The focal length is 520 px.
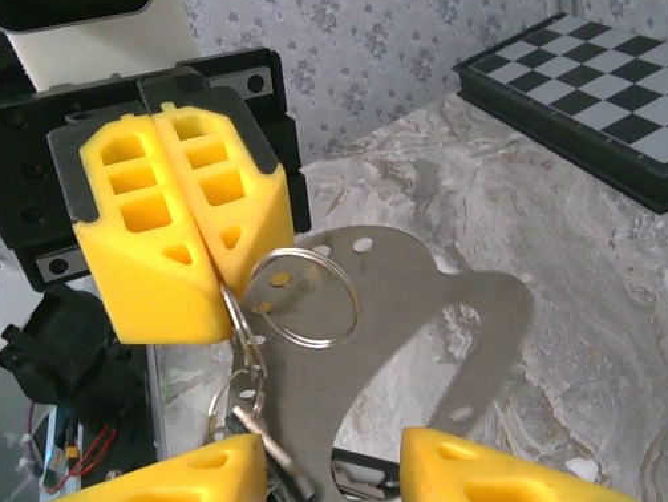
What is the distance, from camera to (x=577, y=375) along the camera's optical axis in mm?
393

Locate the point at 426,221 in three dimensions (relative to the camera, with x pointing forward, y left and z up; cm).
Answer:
(57.5, -10.2, 3.3)

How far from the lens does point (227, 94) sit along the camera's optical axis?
0.486 ft

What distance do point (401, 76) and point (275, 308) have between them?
728mm

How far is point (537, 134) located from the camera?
0.61 metres

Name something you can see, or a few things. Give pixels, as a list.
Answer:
- keys (286, 478)

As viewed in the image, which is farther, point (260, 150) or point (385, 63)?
point (385, 63)

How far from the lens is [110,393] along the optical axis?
478 millimetres

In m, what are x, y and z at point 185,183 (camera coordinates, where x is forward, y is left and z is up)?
(0.123, 0.035, 0.016)

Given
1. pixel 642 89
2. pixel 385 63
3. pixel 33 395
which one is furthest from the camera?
pixel 385 63

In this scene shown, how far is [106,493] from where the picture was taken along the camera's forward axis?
69mm

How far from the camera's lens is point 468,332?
0.45m

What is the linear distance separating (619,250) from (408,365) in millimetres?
216

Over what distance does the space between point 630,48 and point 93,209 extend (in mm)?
684

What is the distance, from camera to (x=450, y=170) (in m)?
0.63

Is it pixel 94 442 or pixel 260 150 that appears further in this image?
pixel 94 442

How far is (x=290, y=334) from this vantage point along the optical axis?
0.12 m

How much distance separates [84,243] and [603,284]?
0.44m
